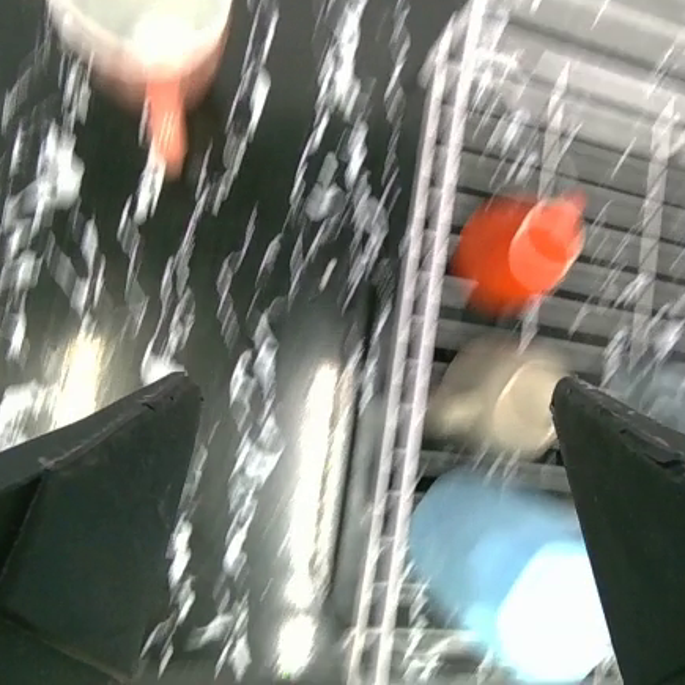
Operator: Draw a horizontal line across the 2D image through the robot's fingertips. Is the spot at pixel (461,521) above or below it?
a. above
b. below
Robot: b
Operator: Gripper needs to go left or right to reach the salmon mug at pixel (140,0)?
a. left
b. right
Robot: a
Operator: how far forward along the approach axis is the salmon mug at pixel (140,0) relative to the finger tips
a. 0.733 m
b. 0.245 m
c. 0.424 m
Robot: b
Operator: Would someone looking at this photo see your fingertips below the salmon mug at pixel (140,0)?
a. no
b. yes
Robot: b
